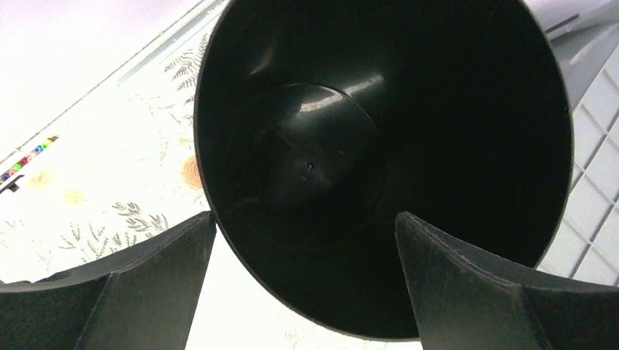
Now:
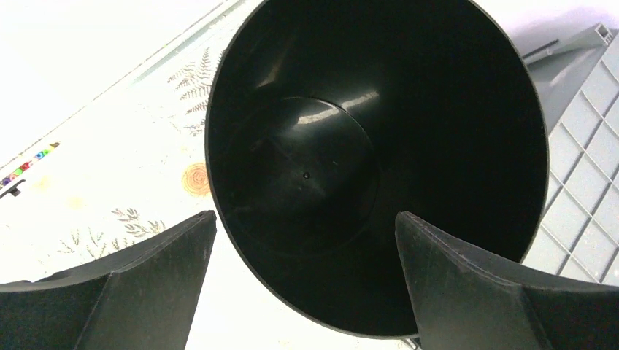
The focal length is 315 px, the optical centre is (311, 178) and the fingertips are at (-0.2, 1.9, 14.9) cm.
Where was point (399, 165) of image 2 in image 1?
[408, 153]
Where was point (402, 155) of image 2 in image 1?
[411, 143]
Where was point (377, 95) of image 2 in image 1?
[382, 80]
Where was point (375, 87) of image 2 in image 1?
[380, 71]
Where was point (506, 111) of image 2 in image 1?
[524, 92]
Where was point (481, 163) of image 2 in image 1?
[496, 149]
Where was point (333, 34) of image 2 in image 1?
[334, 11]
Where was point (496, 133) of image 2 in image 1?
[512, 116]
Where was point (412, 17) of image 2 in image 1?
out of view
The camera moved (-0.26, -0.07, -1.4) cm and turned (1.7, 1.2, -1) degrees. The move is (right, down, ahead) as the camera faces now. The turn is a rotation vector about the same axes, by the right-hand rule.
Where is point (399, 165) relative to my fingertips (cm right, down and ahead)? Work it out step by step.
Match in image 1: (408, 153)
Lens distortion: small
Corrected for the turn = (408, 153) rotated by (-1.7, -1.2, 1) degrees = (401, 164)
Shift in x = 401 − 399 = 2 px, too small to triangulate
Depth by eye ≈ 32.1 cm
Right of the camera ≈ 9.1 cm
Down from the camera ≈ -1.4 cm
Offset = (right, down, depth) − fingertips = (9.1, -1.4, 32.1) − (-0.2, 1.9, 14.9) = (9.3, -3.3, 17.2) cm
Would the fingertips close on that exact spot? no
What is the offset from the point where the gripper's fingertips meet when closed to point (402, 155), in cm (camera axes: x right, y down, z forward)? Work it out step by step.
Match in image 1: (411, 143)
Lens distortion: small
Corrected for the turn = (411, 143) rotated by (-1.7, -1.2, 1) degrees = (404, 154)
Shift in x = 404 − 402 = 2 px, too small to triangulate
Depth by eye ≈ 31.7 cm
Right of the camera = (x − centre x) × depth / focal length = (402 − 311) × 31.7 / 315 = 9.2 cm
Down from the camera = (y − centre y) × depth / focal length = (155 − 178) × 31.7 / 315 = -2.3 cm
Offset = (right, down, depth) − fingertips = (9.2, -2.3, 31.7) − (-0.2, 1.9, 14.9) = (9.4, -4.2, 16.8) cm
Would the fingertips close on that exact spot? no
